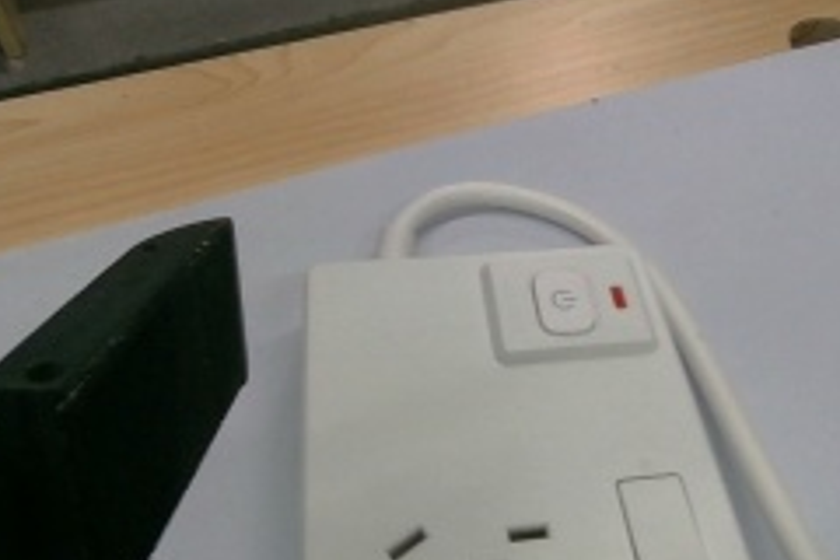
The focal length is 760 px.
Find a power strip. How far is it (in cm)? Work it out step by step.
Position in the image: (516, 505)
Edges: (306, 437), (705, 437)
Size in pixels = 705 - 306 = 399 px
Actual size ≈ 8.4 cm
Distance = focal length * actual size / size in pixels = 760 * 8.4 / 399 = 16.0 cm
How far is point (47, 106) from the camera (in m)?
0.28
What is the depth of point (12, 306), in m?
0.20
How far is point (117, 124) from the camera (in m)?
0.28
